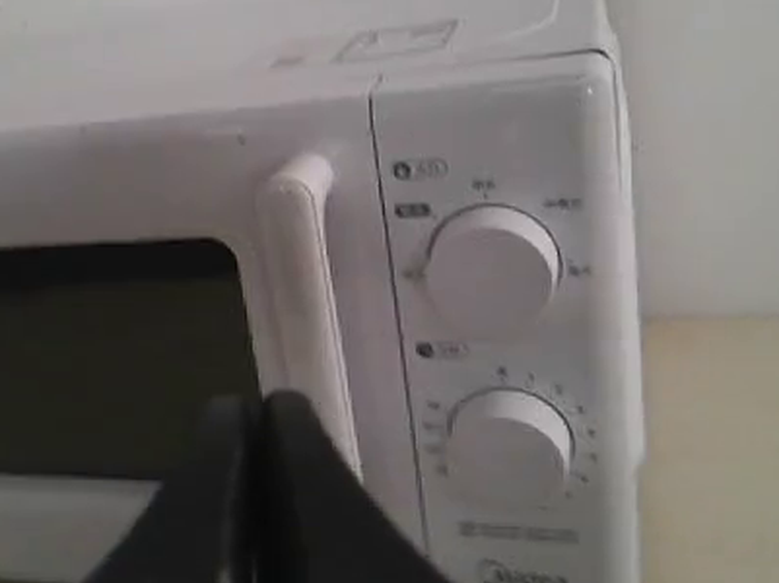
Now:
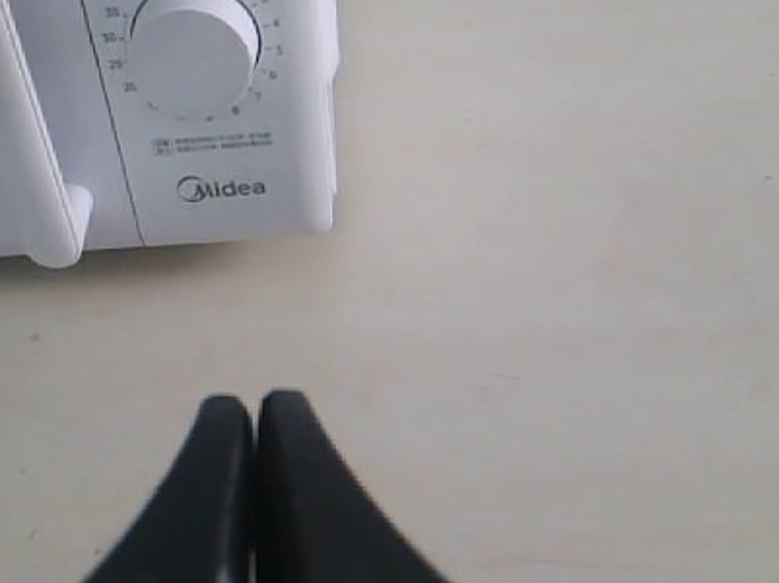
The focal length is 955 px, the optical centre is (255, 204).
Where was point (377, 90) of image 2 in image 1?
[676, 468]
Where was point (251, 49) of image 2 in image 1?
[565, 456]
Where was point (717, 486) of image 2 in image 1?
out of view
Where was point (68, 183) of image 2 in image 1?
hidden
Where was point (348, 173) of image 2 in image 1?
[648, 563]
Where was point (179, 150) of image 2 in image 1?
[483, 534]
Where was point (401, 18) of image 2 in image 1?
[697, 388]
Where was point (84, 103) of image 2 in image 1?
[396, 479]
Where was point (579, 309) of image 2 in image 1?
out of view
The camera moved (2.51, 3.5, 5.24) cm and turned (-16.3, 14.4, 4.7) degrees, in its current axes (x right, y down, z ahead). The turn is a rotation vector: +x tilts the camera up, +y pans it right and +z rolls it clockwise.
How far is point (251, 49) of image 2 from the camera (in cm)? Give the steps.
Match in image 1: (565, 456)
Lens distortion: small
With the camera's turn undone = (565, 456) rotated by (16.3, -14.4, -4.7) degrees = (316, 158)
Parallax in y = 158 - 49 = 109 px
Pixels from centre = 158 - 204 = -46 px
Depth = (focal length · move down - pixels from centre · move ahead) / parallax = (955 · 3.5 - (-46) · 5.24) / 109 = (3342.5 - (-241.04)) / 109 = 3583.54 / 109 = 32.9 cm
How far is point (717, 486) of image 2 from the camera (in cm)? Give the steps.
Match in image 1: out of view, so can't triangulate
Depth ≈ 31.6 cm
